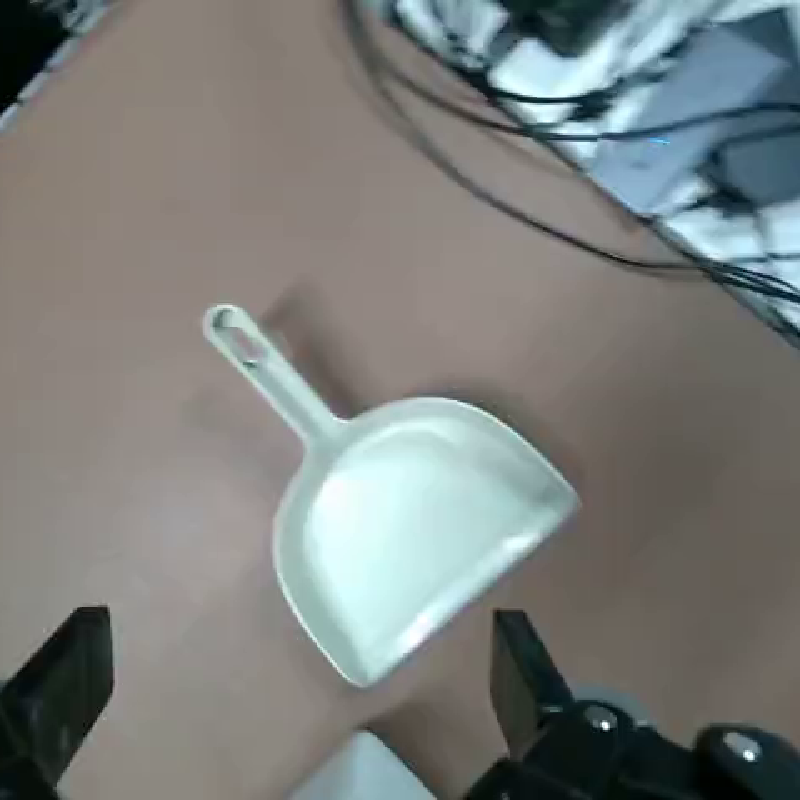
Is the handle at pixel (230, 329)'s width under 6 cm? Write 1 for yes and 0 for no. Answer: 1
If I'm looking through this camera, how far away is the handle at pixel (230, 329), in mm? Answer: ~519 mm.
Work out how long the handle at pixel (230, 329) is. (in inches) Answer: ~5.6 in.
